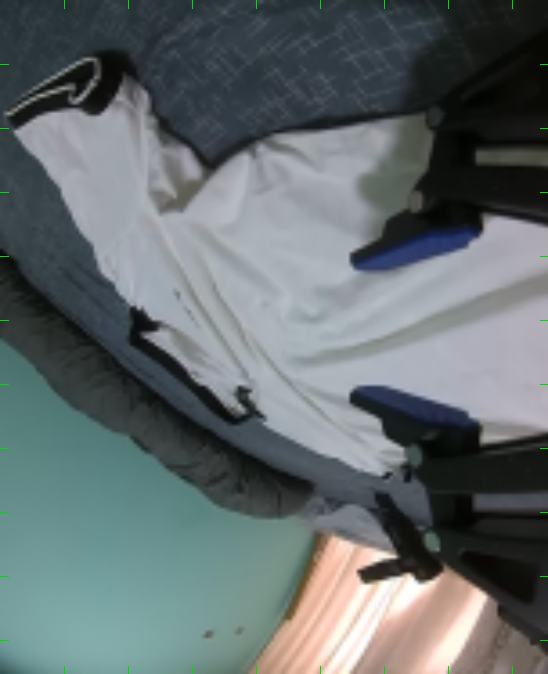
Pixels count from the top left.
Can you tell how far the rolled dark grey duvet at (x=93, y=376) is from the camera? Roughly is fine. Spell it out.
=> Sixty-eight centimetres
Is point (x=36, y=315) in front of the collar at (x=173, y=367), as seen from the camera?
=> No
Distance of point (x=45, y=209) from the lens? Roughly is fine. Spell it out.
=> Twenty-seven centimetres
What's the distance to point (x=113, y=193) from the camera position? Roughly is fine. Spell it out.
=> Nineteen centimetres
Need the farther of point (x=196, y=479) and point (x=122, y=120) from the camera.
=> Point (x=196, y=479)
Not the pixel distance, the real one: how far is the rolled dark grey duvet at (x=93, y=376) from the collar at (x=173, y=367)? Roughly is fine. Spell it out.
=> Thirty-seven centimetres
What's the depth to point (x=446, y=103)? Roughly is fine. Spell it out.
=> Five centimetres
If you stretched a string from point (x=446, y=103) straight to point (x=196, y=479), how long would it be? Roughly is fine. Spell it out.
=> One hundred fourteen centimetres
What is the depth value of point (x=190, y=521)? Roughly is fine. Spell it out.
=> One hundred twenty-two centimetres
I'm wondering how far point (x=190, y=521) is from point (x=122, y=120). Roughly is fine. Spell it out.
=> One hundred fifty-three centimetres
